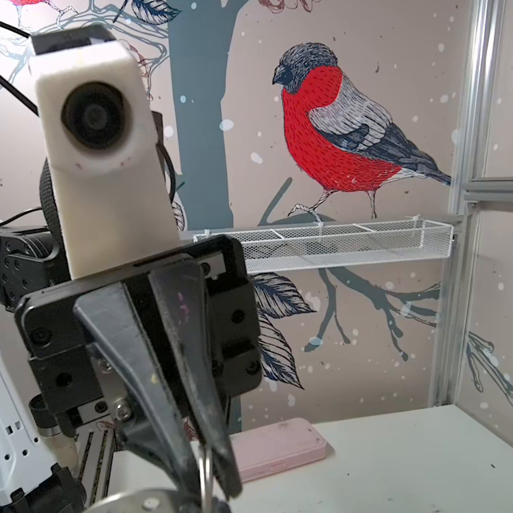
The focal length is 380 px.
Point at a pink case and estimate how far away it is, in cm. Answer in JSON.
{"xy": [273, 448], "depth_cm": 66.6}
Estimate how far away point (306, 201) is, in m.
0.732
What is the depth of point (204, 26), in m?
0.639
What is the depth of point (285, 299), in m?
0.779
